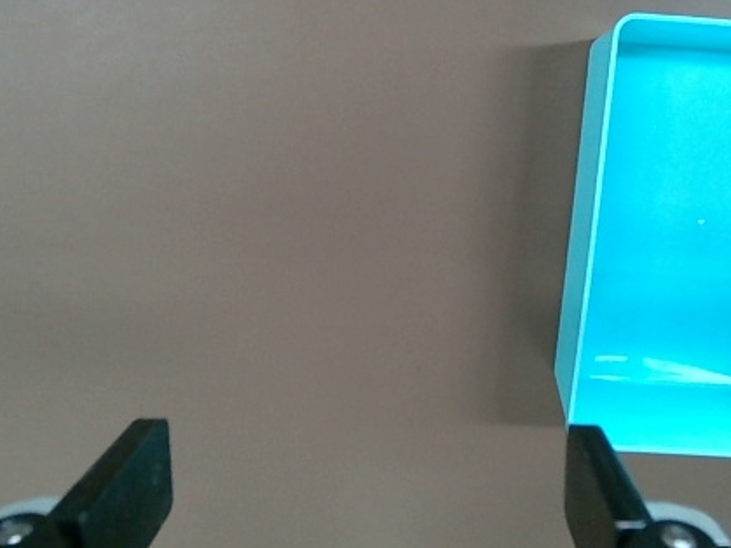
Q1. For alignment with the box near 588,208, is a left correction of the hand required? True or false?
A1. False.

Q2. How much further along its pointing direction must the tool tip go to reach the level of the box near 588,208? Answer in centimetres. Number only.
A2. 33.7

